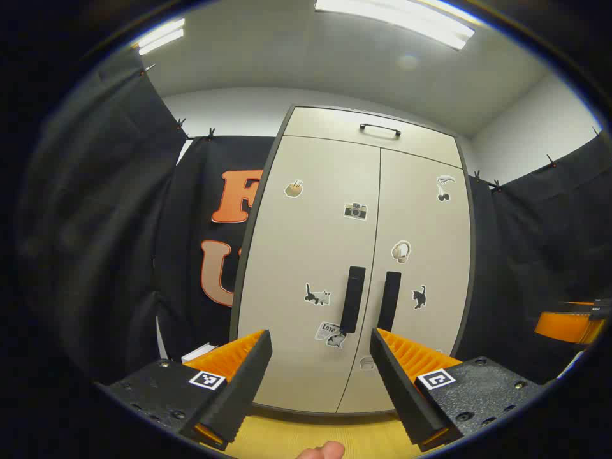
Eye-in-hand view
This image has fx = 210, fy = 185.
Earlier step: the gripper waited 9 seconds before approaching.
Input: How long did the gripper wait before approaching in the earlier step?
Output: It waited 9 seconds.
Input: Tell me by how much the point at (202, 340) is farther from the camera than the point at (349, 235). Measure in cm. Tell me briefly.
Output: The point at (202, 340) is farther by 38.0 cm.
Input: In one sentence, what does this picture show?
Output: A wide-angle view past two gripper jaws shows a pale two-door cabinet decorated with stickers, with black cloth hanging on either side of it.
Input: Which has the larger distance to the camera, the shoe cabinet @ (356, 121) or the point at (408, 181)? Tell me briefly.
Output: The shoe cabinet @ (356, 121), I'd say.
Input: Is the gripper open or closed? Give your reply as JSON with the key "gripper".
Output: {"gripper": "open"}
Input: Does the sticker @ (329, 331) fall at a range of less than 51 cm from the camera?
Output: yes
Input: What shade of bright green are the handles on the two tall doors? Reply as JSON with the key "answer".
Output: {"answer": "The handles on the two tall doors are black, not bright green."}
